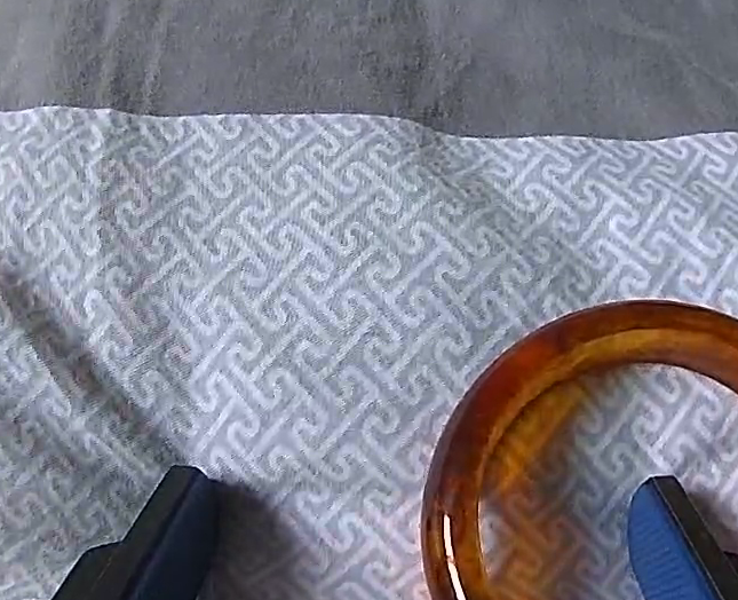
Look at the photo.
Relative to the camera, the spot at pixel x=712, y=120 sits at a depth of 14.3 cm.
The spot at pixel x=49, y=179 appears at a camera distance of 12.1 cm.
From the lens, the spot at pixel x=166, y=118 is about 13.1 cm away.
